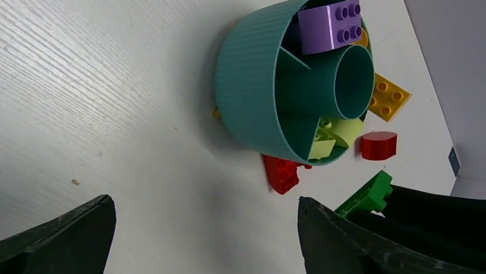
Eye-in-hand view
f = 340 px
[request] Fingertips: closer than 20 cm to the yellow lego @ (389,98)?
[reply] Nope.
